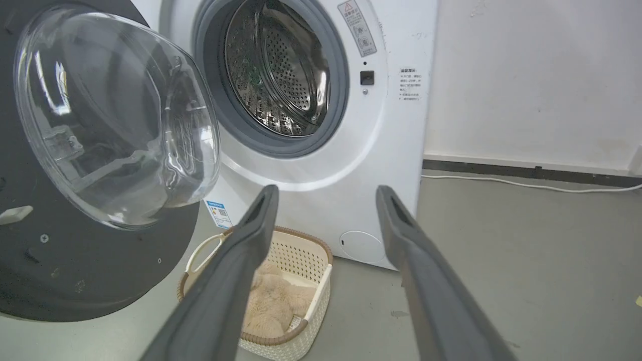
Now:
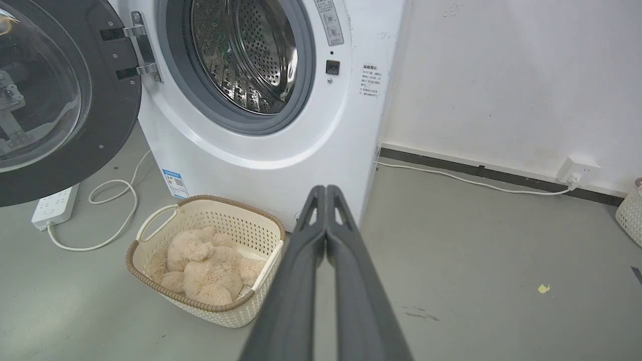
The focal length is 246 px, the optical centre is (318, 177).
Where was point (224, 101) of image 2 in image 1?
[261, 129]
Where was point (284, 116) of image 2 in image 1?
[321, 134]
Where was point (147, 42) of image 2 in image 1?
[188, 83]
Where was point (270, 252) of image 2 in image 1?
[318, 278]
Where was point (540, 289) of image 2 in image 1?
[638, 300]
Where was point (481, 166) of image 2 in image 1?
[538, 167]
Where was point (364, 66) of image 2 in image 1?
[401, 70]
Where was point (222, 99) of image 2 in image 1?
[258, 127]
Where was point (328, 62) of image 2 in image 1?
[362, 73]
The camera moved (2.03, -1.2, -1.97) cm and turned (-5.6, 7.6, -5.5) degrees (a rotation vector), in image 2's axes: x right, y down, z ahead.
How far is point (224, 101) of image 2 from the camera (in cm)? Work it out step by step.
In image 1: (261, 129)
Lens distortion: small
With the camera's turn undone = (261, 129) rotated by (5.6, -7.6, 5.5) degrees = (230, 94)
Shift in y = 94 - 101 = -7 px, too small to triangulate
Estimated depth: about 59.6 cm
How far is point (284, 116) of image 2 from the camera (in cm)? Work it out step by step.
In image 1: (321, 134)
Lens distortion: small
With the camera's turn undone = (321, 134) rotated by (5.6, -7.6, 5.5) degrees = (293, 107)
Shift in x = 293 - 284 = 9 px, too small to triangulate
Estimated depth: about 49.8 cm
